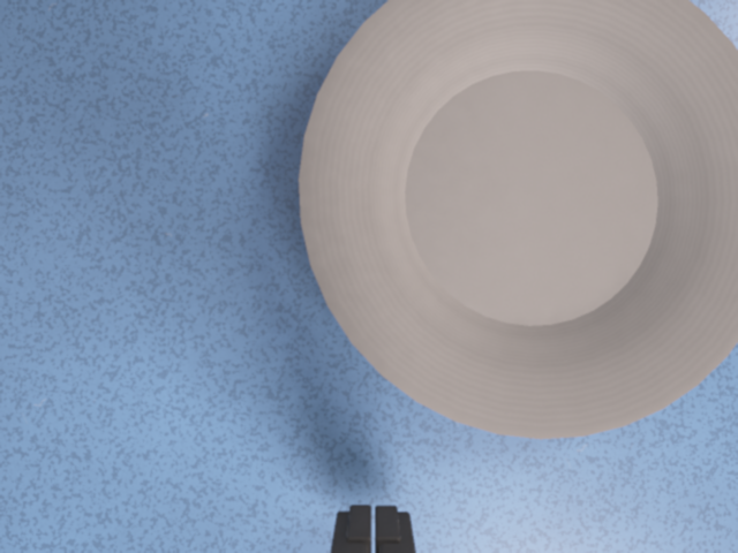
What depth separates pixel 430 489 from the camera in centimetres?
15.5

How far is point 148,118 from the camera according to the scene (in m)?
0.15

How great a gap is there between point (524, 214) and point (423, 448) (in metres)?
0.08

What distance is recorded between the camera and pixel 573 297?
0.15 metres

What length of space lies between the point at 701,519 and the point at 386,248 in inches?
5.53

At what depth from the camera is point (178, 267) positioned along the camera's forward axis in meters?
0.15

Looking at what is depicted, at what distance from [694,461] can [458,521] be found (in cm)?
8.3

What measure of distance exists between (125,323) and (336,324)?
0.224ft

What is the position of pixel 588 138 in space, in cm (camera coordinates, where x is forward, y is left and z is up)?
(15.6, -7.3, 4.6)

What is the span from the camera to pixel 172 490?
15.2 cm

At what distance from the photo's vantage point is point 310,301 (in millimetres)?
155

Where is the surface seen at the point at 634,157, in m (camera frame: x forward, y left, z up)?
(0.156, -0.088, 0.040)

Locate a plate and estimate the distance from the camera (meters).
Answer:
(531,206), 0.154 meters

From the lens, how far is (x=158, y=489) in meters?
0.15

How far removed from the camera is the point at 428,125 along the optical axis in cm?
15.4
